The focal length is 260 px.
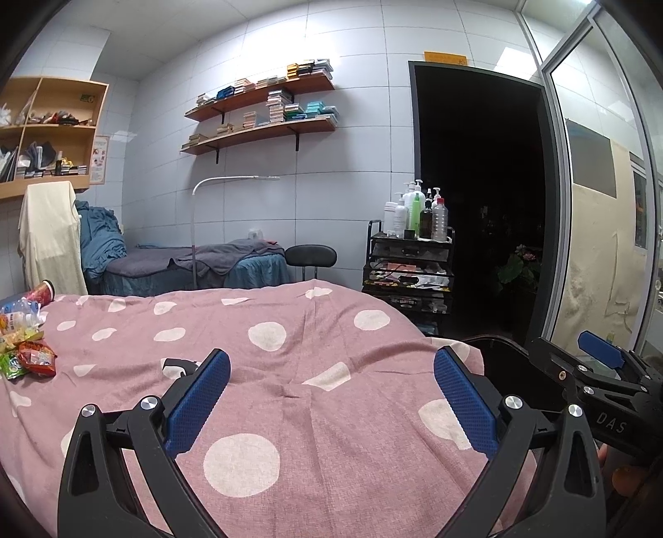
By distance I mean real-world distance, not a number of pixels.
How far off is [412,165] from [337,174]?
444mm

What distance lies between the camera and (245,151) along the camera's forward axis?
154.5cm

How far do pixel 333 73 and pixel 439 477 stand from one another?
1.815 m

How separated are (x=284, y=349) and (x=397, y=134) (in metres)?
1.364

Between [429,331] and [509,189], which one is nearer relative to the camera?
[429,331]

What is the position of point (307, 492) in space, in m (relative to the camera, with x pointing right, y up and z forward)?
(-0.017, -0.149, 0.128)

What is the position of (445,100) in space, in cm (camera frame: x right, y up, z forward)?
(71.9, 111.8, 120.5)

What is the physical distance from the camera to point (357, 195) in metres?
1.441

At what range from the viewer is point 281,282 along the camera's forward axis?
1386mm

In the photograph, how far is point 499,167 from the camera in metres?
1.468

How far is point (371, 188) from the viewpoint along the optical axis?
1.410 m

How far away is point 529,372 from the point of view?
1.247ft

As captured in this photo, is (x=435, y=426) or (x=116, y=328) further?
(x=116, y=328)

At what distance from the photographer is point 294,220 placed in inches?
62.59

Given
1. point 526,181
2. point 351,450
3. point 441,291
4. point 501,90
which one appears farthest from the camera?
point 526,181

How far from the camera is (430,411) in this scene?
0.702 feet

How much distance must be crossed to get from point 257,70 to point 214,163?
2.601ft

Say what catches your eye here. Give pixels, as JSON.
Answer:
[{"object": "trash", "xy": [28, 344]}]
